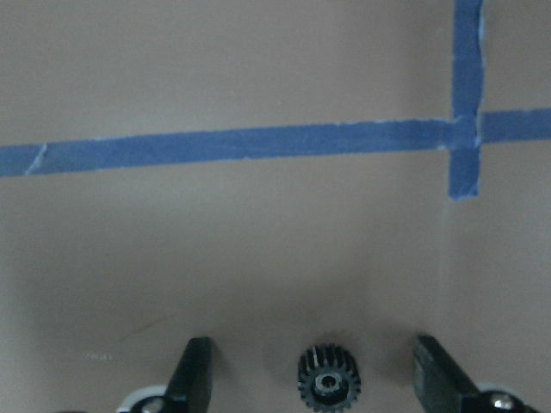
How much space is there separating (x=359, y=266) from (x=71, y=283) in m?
0.10

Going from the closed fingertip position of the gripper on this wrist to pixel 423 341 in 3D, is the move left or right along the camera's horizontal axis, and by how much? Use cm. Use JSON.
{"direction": "right", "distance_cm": 3.9}

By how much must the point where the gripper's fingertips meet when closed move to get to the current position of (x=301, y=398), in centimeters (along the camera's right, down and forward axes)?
(-0.4, 1.0, -1.9)

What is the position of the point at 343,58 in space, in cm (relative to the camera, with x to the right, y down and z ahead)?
(2.0, -4.6, 12.4)

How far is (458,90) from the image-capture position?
0.13 m

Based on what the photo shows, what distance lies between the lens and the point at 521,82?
12.5 cm

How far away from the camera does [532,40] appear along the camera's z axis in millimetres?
122

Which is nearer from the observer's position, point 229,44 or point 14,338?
point 229,44

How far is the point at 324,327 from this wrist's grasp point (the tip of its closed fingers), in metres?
0.02

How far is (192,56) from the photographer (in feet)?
0.41

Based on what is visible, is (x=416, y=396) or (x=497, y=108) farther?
(x=416, y=396)

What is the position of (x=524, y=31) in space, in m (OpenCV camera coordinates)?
(0.076, -0.054, 0.122)

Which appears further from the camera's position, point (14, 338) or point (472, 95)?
point (14, 338)

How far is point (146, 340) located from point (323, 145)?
94mm

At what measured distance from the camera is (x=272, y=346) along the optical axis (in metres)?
0.14

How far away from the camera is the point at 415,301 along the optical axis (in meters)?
0.14

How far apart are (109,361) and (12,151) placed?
0.08 meters

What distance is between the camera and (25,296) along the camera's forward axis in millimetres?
142

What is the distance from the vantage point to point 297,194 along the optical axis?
0.13 metres

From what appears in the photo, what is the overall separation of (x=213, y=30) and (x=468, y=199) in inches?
3.89

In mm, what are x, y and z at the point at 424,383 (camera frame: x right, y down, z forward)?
(50, 60, 136)

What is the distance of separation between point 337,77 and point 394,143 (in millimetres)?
28

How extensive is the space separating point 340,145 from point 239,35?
0.152ft

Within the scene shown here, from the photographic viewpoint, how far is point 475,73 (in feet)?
0.41
